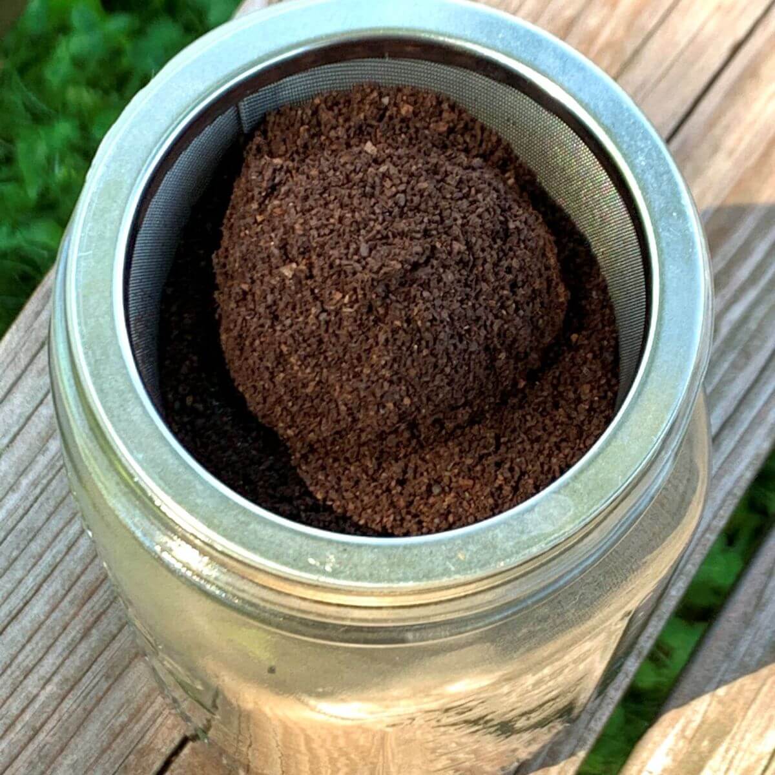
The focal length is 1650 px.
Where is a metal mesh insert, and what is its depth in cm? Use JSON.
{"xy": [451, 81], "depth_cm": 22.0}
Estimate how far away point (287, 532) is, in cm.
18.5
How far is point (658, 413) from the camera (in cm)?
19.2
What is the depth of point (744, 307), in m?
0.277
